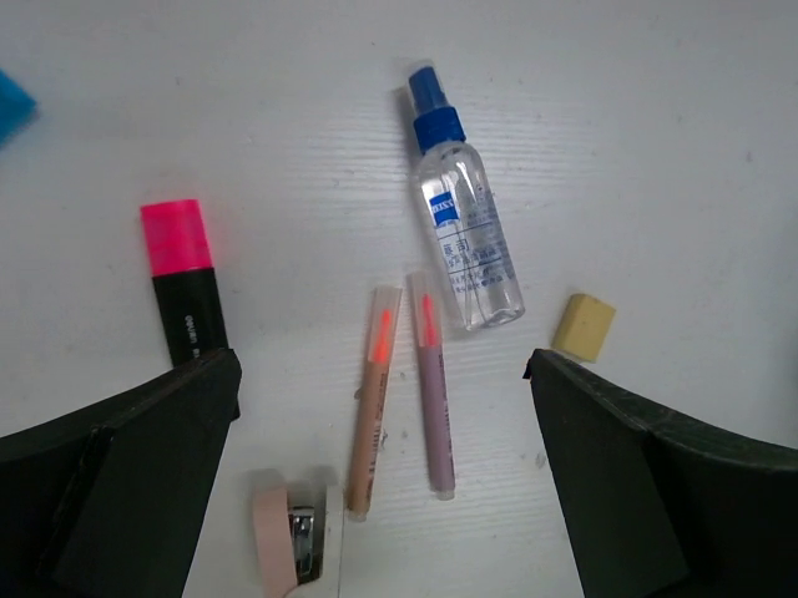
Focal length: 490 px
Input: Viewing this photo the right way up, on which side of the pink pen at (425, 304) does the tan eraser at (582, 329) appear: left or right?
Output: right
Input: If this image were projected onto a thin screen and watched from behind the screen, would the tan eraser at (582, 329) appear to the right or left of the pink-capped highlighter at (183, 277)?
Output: left
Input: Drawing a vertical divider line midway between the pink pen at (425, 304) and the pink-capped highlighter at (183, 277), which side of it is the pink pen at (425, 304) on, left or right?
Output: right
